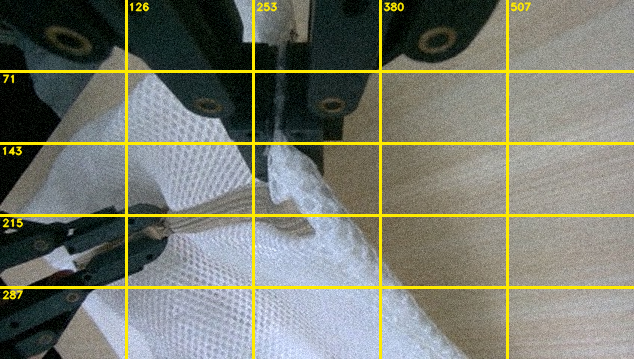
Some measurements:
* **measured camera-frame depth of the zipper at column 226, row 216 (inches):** 6.0
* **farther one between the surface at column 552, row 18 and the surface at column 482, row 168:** surface at column 482, row 168
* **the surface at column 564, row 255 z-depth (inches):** 4.6
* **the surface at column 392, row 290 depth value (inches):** 3.7
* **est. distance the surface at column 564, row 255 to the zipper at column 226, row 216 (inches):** 5.4
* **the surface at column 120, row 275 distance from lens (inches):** 6.2
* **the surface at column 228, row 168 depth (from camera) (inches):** 5.5
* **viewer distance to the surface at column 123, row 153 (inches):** 6.9
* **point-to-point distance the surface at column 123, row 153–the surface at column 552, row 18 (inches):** 7.7
